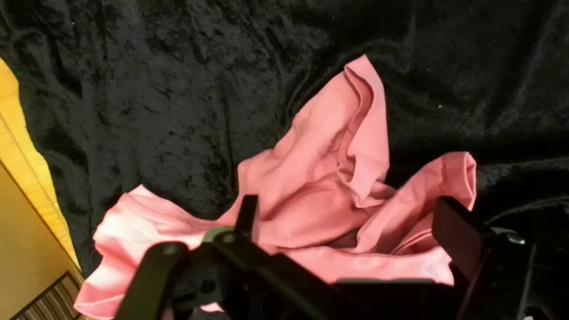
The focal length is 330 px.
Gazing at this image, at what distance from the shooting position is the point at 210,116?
257 millimetres

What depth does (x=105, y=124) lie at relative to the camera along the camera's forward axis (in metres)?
0.260

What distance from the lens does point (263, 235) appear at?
0.773 feet

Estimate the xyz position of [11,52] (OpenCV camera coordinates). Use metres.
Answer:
(-0.204, -0.082, 0.243)

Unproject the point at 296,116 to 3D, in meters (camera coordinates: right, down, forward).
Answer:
(0.008, -0.035, 0.248)

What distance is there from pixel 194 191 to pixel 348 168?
5.12 inches

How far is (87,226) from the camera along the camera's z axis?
27.9 cm

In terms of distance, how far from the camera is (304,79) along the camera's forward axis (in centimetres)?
24.8

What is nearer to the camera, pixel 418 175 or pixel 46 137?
pixel 418 175

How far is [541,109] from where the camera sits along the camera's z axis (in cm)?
24.5

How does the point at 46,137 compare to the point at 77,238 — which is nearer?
the point at 46,137

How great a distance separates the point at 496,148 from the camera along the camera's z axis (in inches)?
9.93

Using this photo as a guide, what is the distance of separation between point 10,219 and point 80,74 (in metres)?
0.128

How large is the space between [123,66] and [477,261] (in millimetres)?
258

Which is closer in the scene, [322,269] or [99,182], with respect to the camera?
[322,269]

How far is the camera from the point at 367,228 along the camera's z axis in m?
0.228

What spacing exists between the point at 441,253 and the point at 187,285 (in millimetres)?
182

